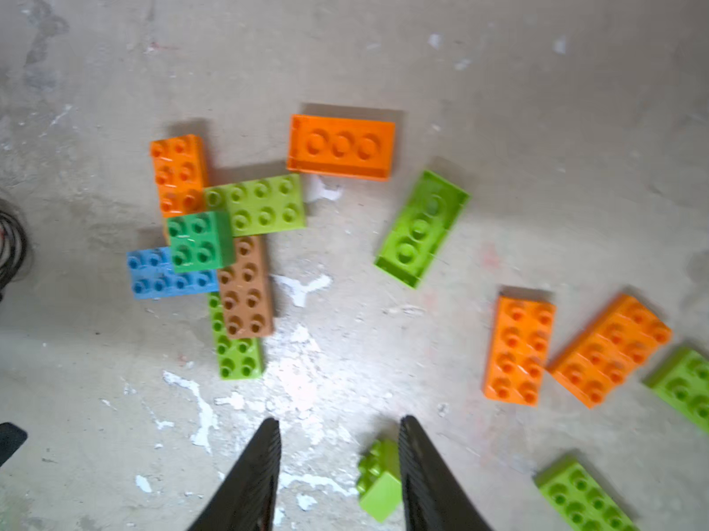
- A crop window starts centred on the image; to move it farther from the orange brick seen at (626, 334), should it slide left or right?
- left
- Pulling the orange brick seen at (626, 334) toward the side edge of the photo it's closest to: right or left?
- right
